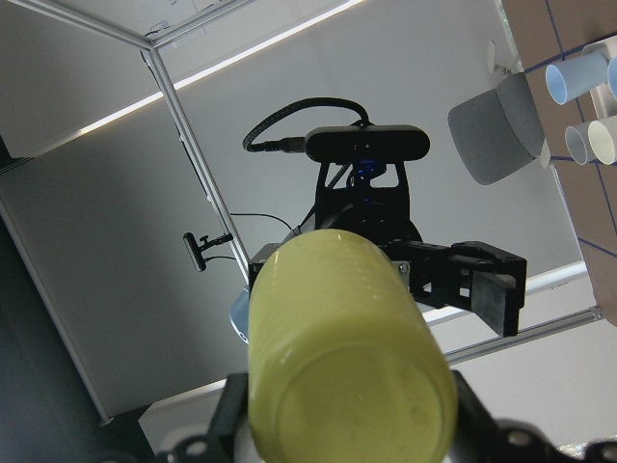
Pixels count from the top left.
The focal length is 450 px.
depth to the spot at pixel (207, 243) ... 135.7 centimeters
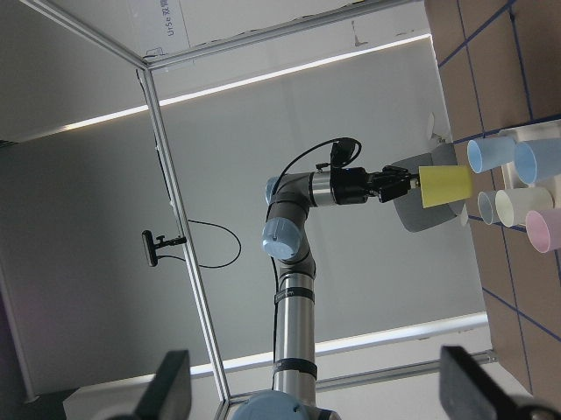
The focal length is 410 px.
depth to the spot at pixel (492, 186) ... 107.0 centimeters
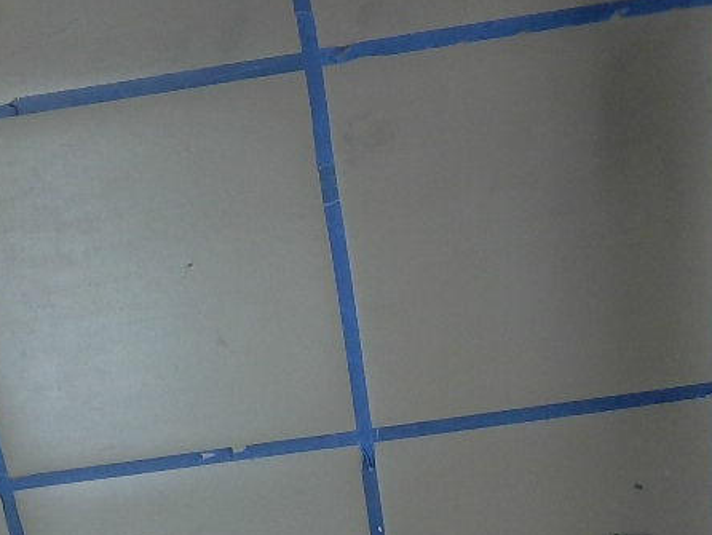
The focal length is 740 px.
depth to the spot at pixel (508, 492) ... 50.0 centimeters
